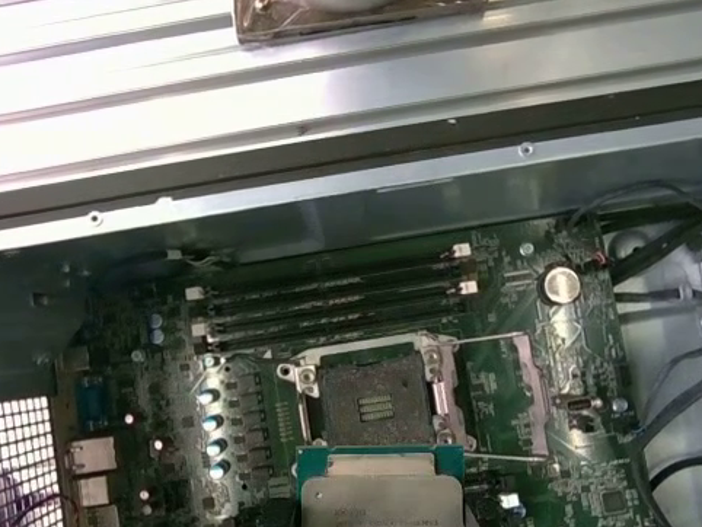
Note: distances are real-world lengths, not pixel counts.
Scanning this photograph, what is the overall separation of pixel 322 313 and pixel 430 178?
15.6 cm

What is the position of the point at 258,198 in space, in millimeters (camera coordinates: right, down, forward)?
(-29, -20, 184)

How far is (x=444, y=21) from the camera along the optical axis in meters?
0.373

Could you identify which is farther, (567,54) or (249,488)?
(567,54)

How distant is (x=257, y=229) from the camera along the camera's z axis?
0.269 metres

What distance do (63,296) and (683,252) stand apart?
1.126ft

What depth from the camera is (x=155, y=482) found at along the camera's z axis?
1.025ft

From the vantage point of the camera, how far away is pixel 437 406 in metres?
0.313

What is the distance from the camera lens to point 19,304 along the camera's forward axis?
9.08 inches

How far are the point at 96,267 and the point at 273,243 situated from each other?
8.9 centimetres

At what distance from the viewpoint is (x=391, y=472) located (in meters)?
0.154

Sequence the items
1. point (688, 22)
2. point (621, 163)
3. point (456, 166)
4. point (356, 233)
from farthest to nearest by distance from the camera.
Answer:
point (688, 22)
point (356, 233)
point (621, 163)
point (456, 166)

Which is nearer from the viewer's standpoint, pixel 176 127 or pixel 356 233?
pixel 356 233

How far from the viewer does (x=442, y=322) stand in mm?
325

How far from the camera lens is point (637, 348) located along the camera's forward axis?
33.6 cm

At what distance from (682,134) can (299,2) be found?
255 millimetres

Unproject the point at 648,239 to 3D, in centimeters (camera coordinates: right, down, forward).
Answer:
(17.8, -1.4, 34.6)
